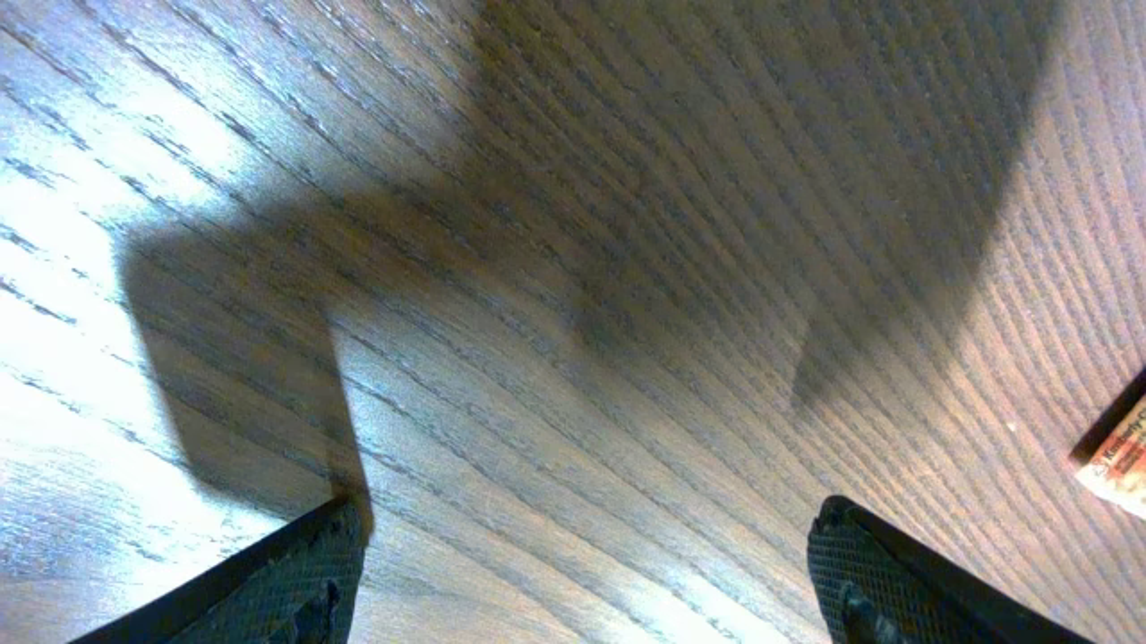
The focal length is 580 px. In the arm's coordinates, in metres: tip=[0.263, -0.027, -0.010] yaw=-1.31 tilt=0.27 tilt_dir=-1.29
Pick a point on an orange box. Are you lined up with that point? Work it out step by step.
Orange box: pixel (1118, 455)
Spot straight below the gripper: (559, 496)
Gap right in the picture ≈ 0.136 m
Gap up in the picture ≈ -0.015 m, after correcting for the viewing angle (in raw pixels, the point is above the landing spot)
Picture right, in the arm's axes = (cos(yaw), sin(yaw)) = (cos(-1.31), sin(-1.31)) = (0.258, -0.966)
Picture up, in the arm's axes = (-sin(yaw), cos(yaw)) = (0.966, 0.258)
Move = gap right × picture right + gap up × picture up = 0.136 × (0.258, -0.966) + (-0.015) × (0.966, 0.258) = (0.021, -0.135) m
Target = tip + move = (0.263, -0.027) + (0.021, -0.135) = (0.284, -0.162) m
Length of the move = √(0.021² + (-0.135)²) = 0.137 m
Lined up (within 0.02 m)? 0.137 ≥ 0.02, so no
